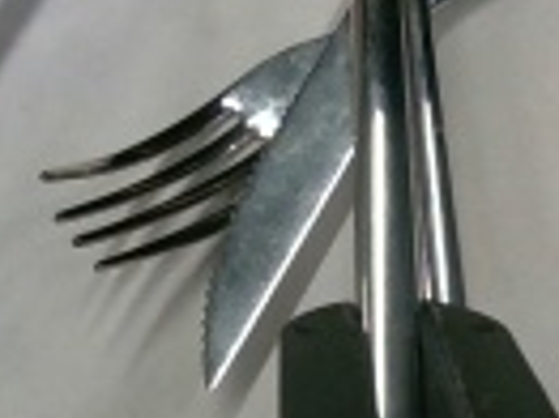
| pixel (330, 100) camera distance | 0.166 metres |
| pixel (49, 334) distance to camera | 0.161 metres |
| straight-line distance pixel (32, 266) to pixel (330, 100) | 0.061 metres |
| closest to lens, pixel (185, 339) or pixel (36, 2) | Pixel (185, 339) |
